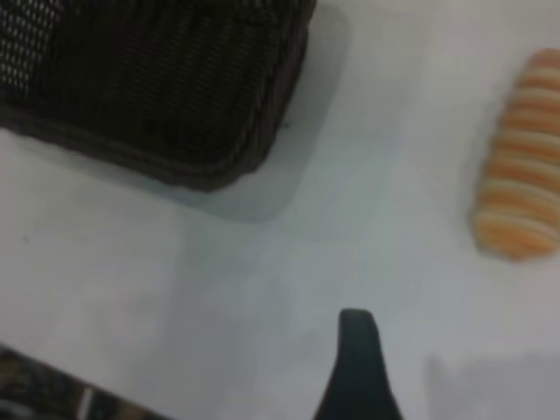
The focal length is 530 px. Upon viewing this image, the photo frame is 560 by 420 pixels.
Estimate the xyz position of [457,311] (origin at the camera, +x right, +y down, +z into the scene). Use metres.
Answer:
(0.125, 0.067, 0.367)

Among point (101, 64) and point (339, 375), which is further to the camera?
point (101, 64)

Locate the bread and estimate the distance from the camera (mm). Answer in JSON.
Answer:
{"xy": [521, 167], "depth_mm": 341}

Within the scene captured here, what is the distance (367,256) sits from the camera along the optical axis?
397mm

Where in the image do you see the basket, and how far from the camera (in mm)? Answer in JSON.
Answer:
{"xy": [167, 87], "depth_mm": 465}

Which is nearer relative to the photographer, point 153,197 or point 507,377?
point 507,377

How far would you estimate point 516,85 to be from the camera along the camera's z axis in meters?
0.37

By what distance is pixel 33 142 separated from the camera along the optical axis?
0.53m

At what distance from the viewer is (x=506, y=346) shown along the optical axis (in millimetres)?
352

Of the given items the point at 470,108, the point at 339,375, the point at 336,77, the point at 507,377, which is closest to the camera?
the point at 339,375

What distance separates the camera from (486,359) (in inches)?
13.92

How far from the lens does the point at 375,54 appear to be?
445 millimetres

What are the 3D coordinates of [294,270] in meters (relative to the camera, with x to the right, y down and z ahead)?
(0.015, 0.044, 0.410)

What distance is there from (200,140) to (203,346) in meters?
0.17

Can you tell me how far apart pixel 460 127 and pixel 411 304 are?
14.0 centimetres

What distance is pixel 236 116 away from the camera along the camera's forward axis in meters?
0.44

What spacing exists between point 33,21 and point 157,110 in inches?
5.71

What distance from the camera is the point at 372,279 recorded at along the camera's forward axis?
0.39 metres

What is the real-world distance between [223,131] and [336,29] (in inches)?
5.31
